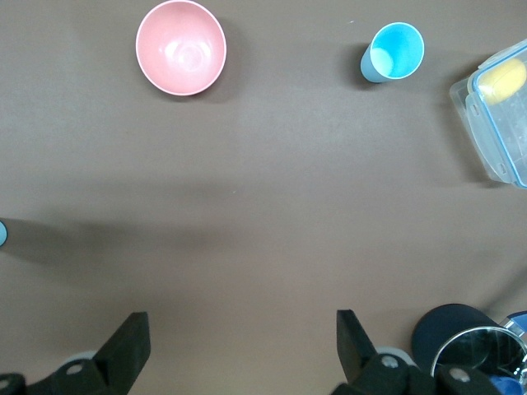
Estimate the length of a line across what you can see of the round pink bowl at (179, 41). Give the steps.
Actual span ≈ 13.4 cm
Opposite edges: (136, 47), (226, 47)
Span in pixels = 226 - 136 = 90 px
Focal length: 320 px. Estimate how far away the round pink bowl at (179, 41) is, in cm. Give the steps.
Distance from the camera = focal length · actual span / span in pixels = 320 · 13.4 / 90 = 47.6 cm
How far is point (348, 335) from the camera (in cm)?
12.6
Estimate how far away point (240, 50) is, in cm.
52.6
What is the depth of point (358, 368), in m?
0.114
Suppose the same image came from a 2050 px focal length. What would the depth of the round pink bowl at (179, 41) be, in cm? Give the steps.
Distance from the camera = focal length · actual span / span in pixels = 2050 · 13.4 / 90 = 305.2 cm
